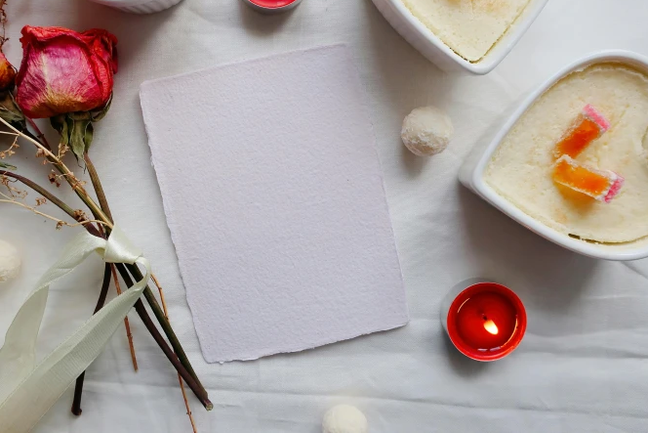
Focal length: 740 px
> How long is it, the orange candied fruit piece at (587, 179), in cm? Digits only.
3
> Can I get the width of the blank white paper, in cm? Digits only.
11
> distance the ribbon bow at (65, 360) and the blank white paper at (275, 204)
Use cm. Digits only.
12
